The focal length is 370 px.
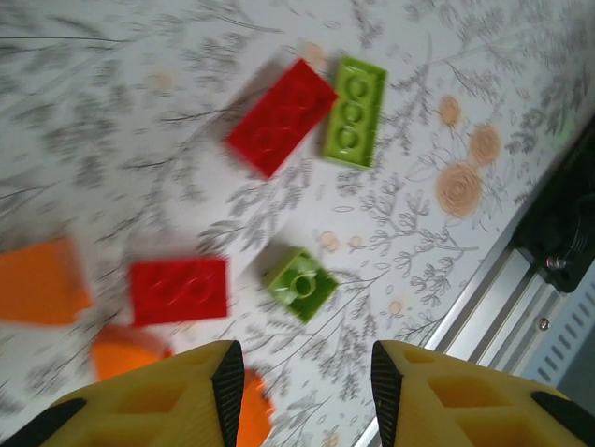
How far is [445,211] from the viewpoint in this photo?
0.258m

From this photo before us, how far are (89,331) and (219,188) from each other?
103 millimetres

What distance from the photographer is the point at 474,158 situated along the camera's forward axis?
26.5 cm

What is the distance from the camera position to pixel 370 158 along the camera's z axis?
0.224 metres

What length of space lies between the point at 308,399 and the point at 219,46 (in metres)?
0.221

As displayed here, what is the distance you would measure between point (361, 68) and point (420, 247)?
0.125m

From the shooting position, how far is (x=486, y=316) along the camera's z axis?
0.272 m

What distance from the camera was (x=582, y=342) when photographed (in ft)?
0.992

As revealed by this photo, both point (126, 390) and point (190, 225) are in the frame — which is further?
point (190, 225)

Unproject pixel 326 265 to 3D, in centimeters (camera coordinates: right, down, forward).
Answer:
(1.8, 2.7, 23.2)

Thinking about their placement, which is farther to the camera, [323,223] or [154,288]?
[323,223]

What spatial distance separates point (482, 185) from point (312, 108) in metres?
0.148

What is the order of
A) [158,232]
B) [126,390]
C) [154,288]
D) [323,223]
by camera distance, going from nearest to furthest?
[126,390] < [154,288] < [158,232] < [323,223]

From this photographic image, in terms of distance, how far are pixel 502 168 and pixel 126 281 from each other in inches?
10.61

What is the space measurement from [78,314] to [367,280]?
0.555ft

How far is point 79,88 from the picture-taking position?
0.618 feet

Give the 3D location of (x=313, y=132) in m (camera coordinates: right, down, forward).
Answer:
(0.010, -0.056, 0.226)

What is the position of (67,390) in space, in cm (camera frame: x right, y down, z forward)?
(-12.0, 8.7, 19.0)

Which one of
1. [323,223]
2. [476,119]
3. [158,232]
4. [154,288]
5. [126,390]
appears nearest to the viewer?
[126,390]

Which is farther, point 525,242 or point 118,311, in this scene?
point 525,242

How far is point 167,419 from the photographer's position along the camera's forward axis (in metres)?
0.057

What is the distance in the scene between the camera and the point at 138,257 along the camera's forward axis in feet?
0.652

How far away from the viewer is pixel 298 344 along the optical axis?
0.747 feet
